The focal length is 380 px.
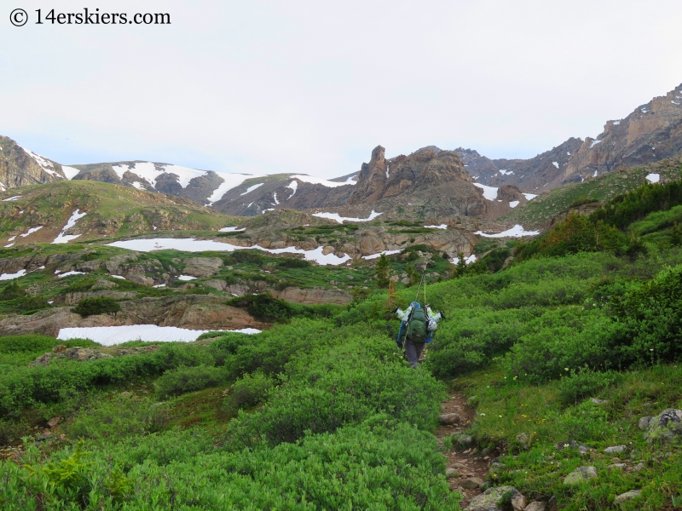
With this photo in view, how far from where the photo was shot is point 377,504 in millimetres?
3176

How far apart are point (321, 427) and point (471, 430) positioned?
2.58 metres

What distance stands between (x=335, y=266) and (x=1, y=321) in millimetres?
50984

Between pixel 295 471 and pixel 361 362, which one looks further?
pixel 361 362

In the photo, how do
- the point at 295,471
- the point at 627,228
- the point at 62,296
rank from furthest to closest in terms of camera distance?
the point at 62,296 > the point at 627,228 > the point at 295,471

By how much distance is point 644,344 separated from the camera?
635 cm

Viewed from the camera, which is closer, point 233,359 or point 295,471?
point 295,471

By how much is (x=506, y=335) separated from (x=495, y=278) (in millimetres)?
11984

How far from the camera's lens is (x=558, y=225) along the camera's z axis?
34.8 metres

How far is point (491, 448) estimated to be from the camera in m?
5.74

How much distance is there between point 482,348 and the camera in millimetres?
10320

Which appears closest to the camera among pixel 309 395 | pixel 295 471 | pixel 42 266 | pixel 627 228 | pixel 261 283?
pixel 295 471

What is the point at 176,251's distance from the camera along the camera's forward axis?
243ft

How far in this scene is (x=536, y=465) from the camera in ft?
15.2

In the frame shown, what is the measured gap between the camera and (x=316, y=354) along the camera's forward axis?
10.1 metres

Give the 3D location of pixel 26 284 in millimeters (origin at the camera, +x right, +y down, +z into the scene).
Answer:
(-44479, 4164, 53781)

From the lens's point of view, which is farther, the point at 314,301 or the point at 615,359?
the point at 314,301

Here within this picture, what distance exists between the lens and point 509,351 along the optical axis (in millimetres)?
10148

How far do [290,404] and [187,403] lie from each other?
23.3 feet

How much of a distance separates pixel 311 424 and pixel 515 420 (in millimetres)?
3334

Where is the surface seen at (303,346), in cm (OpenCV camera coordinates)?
(-121, 289, 1208)

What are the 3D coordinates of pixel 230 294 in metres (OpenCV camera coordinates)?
(-13.28, 4.67, 45.69)

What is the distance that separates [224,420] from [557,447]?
25.1 feet
